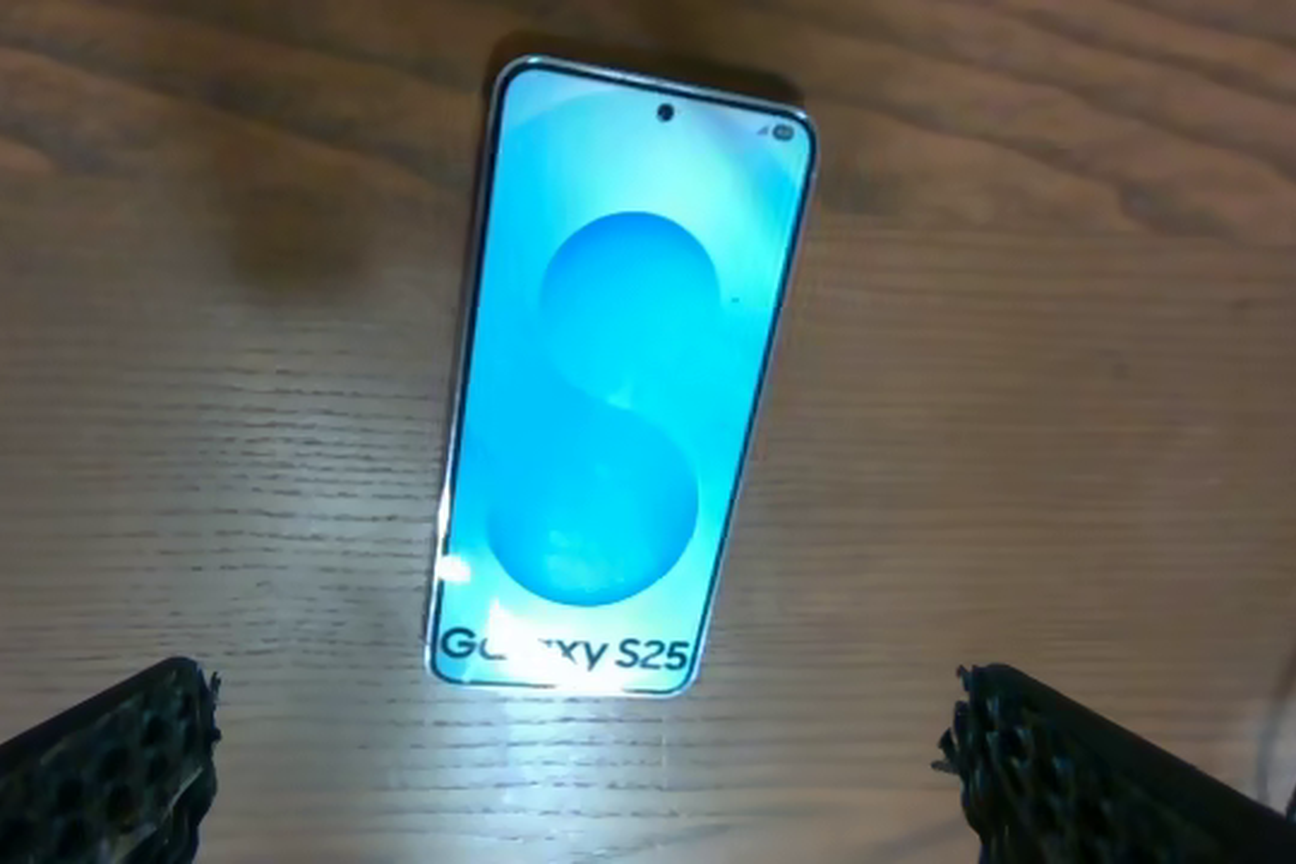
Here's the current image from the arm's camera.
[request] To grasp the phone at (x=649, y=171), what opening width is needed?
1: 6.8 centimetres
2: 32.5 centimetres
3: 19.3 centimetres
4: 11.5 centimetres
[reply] 1
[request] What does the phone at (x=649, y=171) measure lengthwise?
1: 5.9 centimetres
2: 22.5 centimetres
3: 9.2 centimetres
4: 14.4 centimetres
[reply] 4
